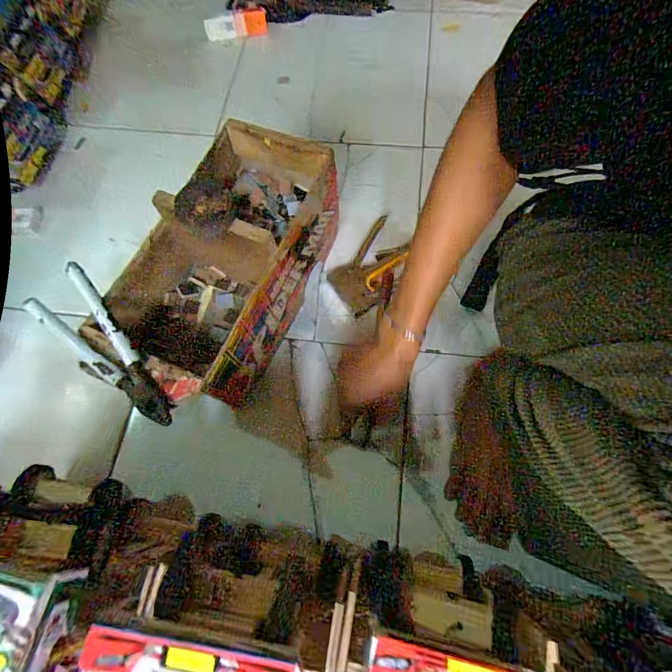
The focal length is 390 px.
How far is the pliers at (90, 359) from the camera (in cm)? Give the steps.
Edges: (36, 299), (160, 425)
Physical size across the view ≈ 18.8 cm
Apparent size = √((160 - 36)² + (425 - 299)²) = 177 px
Depth = focal length × physical size / apparent size = 390 × 18.8 / 177 = 41.4 cm
